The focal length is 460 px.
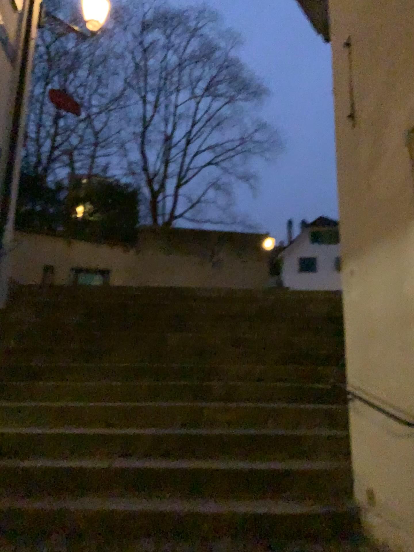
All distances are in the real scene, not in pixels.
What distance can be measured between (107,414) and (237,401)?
3.71ft

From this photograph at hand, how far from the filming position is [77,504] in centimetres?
288

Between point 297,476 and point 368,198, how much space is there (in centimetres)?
197

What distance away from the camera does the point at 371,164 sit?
2.84 m

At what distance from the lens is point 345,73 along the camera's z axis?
131 inches

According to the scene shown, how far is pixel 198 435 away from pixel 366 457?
141 centimetres

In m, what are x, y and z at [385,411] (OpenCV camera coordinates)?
(0.98, 0.77, 2.53)

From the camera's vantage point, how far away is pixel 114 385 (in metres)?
4.31

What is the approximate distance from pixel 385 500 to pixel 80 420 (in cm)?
237

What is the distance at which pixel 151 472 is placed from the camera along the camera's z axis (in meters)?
3.23

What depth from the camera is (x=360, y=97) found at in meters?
3.06

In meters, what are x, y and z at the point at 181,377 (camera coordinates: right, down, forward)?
(-0.24, 1.04, 4.50)

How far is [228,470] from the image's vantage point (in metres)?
3.31

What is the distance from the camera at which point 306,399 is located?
4.21 metres

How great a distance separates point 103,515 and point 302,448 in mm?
1539

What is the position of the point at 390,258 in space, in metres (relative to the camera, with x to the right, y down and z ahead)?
(1.03, -0.06, 2.60)

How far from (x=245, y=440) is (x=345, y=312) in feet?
4.49

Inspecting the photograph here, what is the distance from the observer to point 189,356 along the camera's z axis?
4.98 metres
